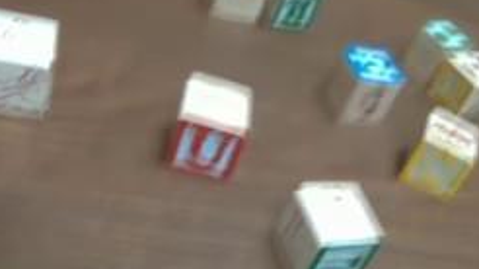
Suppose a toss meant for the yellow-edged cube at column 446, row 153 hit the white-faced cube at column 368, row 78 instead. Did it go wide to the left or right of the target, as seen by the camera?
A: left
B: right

A

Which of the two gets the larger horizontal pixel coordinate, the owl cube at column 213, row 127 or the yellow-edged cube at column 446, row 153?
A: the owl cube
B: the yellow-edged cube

B

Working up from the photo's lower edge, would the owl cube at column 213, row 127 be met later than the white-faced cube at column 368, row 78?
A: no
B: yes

A

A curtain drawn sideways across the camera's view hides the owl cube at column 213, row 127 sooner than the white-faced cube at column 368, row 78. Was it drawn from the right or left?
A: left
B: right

A

